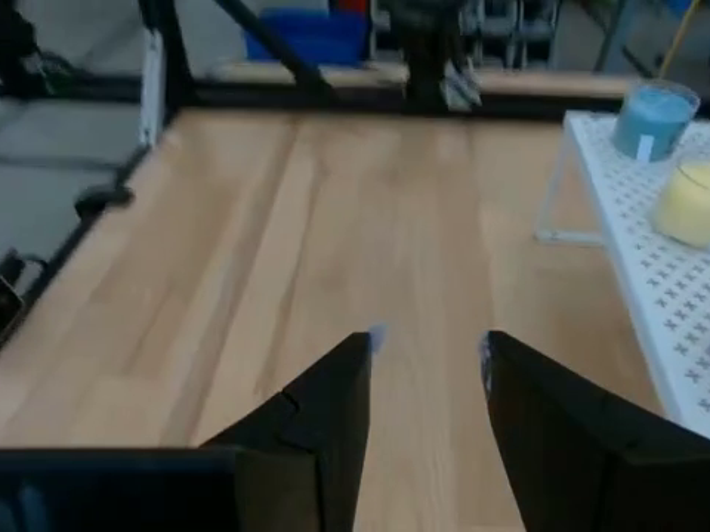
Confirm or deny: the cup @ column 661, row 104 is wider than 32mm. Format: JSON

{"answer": true}

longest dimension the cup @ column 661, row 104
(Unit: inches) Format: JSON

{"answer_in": 2.7}

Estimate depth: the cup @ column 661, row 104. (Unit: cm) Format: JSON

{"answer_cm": 36.3}

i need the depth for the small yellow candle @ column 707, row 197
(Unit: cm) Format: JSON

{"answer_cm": 27.6}

